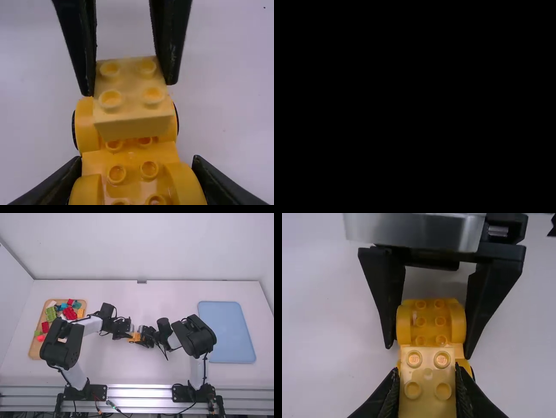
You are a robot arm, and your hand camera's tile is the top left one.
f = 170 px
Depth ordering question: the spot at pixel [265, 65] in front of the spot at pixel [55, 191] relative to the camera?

No

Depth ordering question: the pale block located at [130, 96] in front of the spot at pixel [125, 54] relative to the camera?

Yes

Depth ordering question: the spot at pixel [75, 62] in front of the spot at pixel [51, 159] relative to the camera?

Yes

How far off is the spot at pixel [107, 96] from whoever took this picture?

2.7 in

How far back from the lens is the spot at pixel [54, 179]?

2.6 in

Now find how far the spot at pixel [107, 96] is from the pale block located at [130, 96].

0.4 in

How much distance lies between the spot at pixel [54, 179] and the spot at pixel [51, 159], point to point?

1.8 in

